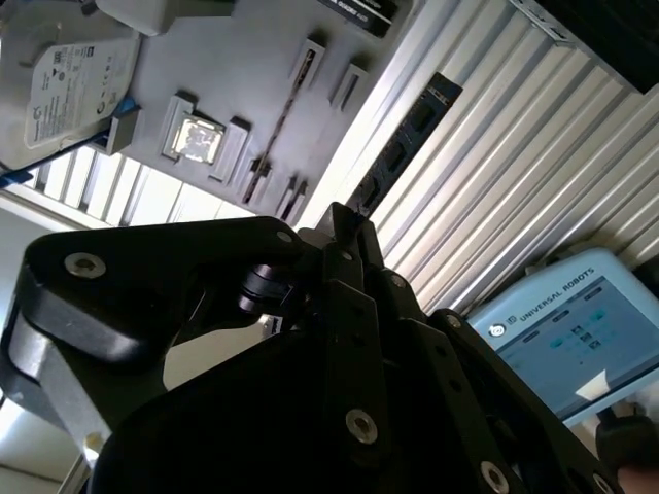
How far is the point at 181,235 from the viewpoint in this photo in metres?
0.091

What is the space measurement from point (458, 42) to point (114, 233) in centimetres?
30.8

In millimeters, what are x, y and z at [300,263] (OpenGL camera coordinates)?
(-8, -5, -109)

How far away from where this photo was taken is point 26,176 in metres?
0.236

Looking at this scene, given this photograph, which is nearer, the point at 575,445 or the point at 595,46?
the point at 575,445

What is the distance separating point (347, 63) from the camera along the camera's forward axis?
313 mm

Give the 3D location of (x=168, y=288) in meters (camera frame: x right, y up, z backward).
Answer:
(-0.030, -0.008, -0.076)

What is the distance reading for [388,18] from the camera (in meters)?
0.260

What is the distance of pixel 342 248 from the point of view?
12.2cm

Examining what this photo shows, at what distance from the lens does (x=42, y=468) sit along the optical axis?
1.720m

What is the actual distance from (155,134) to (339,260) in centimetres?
28.7

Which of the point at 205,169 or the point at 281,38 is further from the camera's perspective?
the point at 205,169

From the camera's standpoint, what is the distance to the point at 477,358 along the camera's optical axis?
0.103m

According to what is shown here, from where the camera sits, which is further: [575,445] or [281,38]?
[281,38]

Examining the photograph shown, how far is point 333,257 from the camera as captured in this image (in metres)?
0.114

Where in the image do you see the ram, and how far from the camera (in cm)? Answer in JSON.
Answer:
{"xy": [407, 139], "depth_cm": 13.8}

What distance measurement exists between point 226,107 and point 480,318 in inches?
12.01
